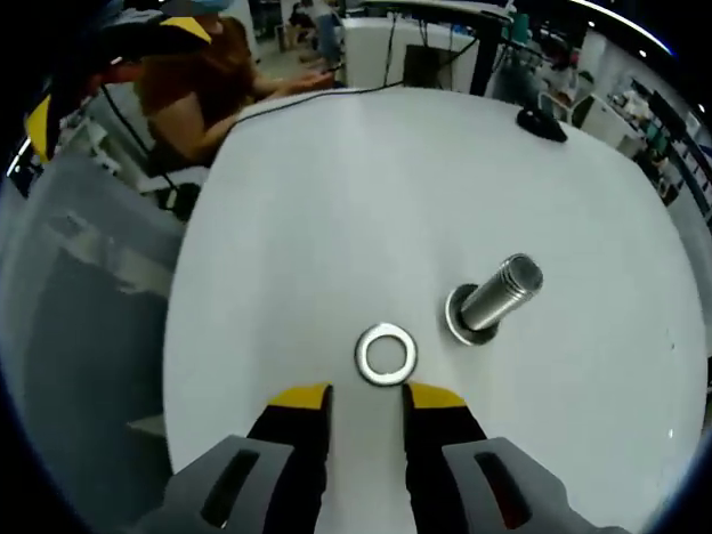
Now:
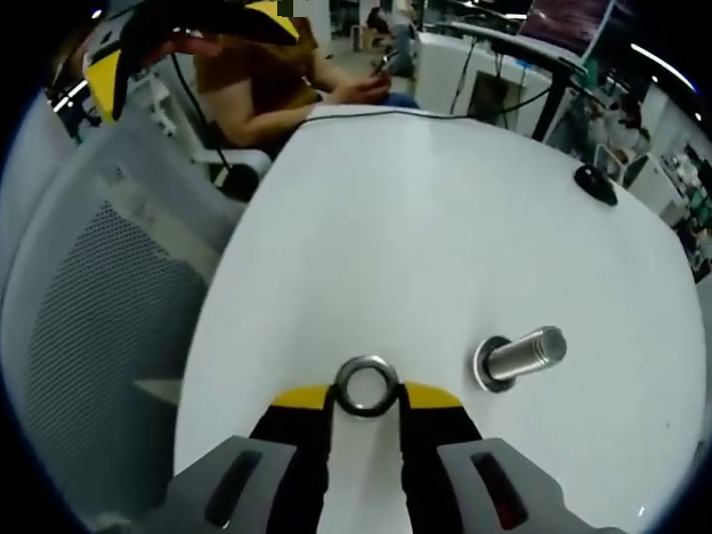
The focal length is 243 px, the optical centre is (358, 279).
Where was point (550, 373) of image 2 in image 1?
[534, 312]
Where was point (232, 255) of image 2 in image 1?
[186, 267]
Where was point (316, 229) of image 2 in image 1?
[261, 222]
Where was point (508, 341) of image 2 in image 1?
[478, 286]
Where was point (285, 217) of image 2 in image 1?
[230, 218]
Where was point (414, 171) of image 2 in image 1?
[350, 145]
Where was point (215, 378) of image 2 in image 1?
[195, 394]
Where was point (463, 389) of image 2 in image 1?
[443, 348]
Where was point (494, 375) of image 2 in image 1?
[472, 326]
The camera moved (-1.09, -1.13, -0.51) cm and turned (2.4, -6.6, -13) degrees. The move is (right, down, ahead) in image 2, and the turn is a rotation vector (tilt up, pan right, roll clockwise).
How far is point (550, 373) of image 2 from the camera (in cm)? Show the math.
Same point in image 1: (534, 312)
Lens distortion: too large to triangulate
Depth ≈ 12.8 cm
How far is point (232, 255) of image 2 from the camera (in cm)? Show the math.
Same point in image 1: (186, 267)
Lens distortion: too large to triangulate
Depth ≈ 18.6 cm
